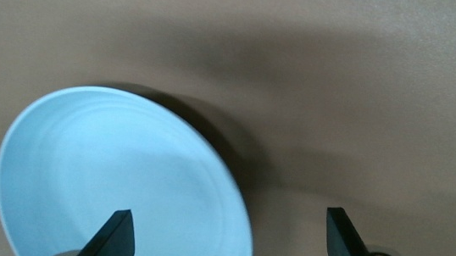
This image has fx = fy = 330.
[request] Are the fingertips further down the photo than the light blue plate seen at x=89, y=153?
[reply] Yes.
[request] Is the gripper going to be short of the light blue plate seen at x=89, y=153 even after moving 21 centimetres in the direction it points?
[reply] No.
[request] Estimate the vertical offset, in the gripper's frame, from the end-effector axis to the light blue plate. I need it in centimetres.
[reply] Up by 0.5 centimetres.
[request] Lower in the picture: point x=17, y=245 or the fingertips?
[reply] Point x=17, y=245.
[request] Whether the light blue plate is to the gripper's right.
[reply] No.
